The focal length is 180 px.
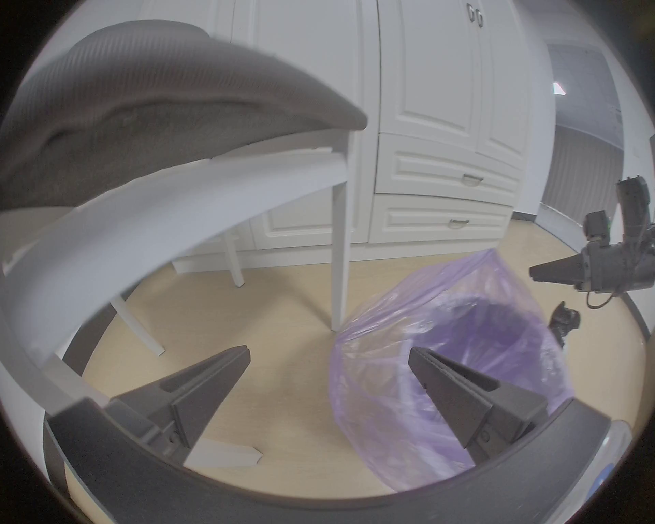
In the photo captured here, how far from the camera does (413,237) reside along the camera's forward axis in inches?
25.22

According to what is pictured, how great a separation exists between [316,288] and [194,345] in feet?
1.279

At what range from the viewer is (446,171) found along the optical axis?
0.494m

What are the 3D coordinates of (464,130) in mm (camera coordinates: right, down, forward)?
(465, -450, 413)

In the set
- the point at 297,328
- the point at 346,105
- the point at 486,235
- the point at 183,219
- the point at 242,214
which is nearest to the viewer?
the point at 183,219

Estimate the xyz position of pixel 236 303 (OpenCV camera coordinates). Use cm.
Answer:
(-27.8, 12.5, 49.9)

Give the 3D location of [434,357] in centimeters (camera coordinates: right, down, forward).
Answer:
(5.2, 4.6, 7.2)

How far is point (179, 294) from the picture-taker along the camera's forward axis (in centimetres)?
52.0

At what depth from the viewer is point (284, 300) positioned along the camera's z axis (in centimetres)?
51.5

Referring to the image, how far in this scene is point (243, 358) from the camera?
0.085m

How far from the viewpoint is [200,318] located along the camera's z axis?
1.453ft

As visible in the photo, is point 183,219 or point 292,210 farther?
point 292,210

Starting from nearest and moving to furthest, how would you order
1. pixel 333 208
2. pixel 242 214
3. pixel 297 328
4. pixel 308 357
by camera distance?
1. pixel 242 214
2. pixel 333 208
3. pixel 308 357
4. pixel 297 328

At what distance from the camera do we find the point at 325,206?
0.540 metres

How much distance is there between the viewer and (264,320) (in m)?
0.452

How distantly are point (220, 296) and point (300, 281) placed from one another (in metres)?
0.273

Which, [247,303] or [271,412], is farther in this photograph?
[247,303]

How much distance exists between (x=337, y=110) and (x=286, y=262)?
0.568m

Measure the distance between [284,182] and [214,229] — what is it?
0.211 ft

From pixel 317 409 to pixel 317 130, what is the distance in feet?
1.499

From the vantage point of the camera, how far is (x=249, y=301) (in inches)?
20.09

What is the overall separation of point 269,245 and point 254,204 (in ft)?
1.676

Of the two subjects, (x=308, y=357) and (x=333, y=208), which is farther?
(x=308, y=357)
